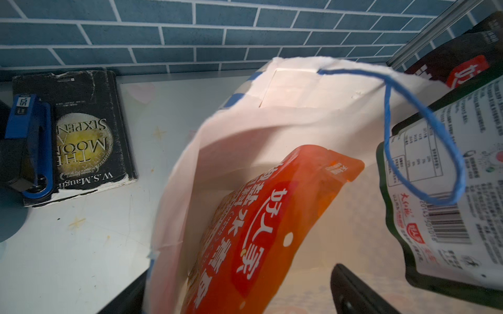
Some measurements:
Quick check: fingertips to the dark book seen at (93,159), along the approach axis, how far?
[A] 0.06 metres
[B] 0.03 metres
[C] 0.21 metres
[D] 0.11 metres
C
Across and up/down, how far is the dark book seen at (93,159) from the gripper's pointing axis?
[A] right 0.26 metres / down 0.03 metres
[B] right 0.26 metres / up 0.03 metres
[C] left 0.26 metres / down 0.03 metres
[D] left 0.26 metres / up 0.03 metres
C
